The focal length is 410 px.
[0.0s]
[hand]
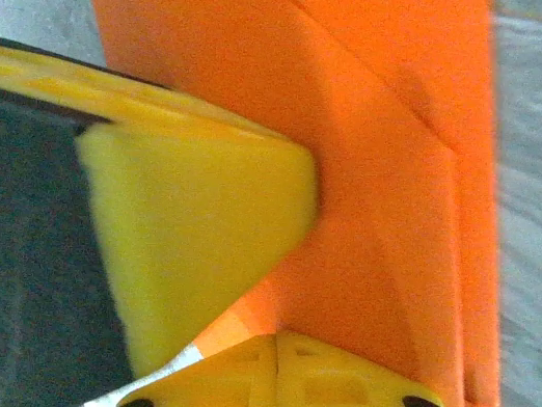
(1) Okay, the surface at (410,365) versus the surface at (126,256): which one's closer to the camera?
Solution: The surface at (126,256)
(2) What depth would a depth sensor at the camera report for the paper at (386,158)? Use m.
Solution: 0.062m
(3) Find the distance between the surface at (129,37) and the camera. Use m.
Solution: 0.100m
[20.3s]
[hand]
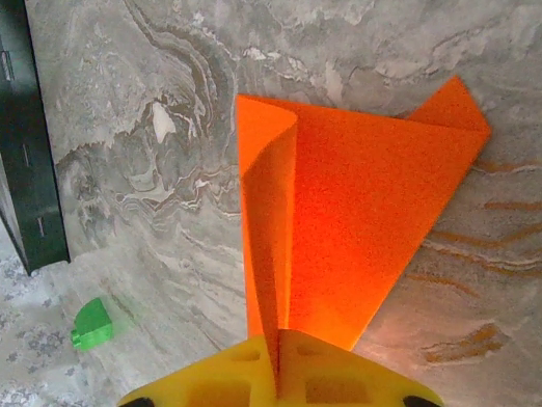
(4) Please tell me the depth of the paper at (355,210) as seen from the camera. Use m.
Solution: 0.102m
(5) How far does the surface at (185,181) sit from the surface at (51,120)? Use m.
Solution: 0.235m
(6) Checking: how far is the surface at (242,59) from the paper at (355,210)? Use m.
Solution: 0.062m
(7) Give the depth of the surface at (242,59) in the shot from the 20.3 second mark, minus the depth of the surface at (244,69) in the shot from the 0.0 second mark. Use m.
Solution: 0.051m
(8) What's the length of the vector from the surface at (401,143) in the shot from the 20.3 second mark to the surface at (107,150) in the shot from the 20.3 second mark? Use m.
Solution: 0.212m
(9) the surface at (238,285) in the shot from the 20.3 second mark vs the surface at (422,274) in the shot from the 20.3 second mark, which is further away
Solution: The surface at (238,285) in the shot from the 20.3 second mark
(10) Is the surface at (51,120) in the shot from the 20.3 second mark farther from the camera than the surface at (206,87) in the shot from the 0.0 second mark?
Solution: Yes
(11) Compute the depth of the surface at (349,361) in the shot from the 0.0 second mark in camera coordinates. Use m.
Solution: 0.075m
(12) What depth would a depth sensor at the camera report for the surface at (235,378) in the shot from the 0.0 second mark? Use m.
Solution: 0.072m
